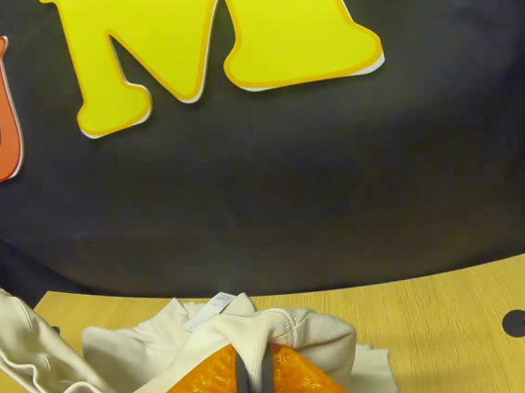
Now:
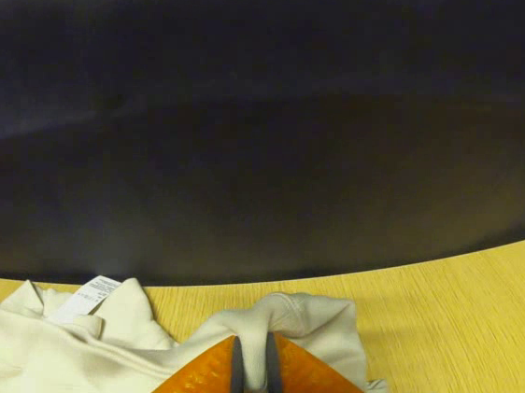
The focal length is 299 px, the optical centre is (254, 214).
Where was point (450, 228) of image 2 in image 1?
[423, 261]
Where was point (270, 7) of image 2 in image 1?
[307, 182]
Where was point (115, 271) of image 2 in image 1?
[228, 288]
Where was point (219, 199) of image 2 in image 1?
[293, 256]
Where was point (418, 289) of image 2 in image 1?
[404, 297]
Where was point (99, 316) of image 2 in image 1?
[230, 314]
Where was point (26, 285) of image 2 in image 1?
[176, 300]
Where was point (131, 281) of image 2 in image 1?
[242, 294]
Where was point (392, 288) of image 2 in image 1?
[389, 296]
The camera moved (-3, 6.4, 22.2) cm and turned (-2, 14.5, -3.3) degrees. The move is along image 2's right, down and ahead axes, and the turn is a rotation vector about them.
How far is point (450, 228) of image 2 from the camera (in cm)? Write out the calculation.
Match in image 1: (423, 261)
Lens distortion: too large to triangulate
Estimated depth: about 22.2 cm
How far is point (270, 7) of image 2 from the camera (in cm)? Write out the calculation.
Match in image 1: (307, 182)
Lens distortion: too large to triangulate
Estimated depth: about 11.4 cm
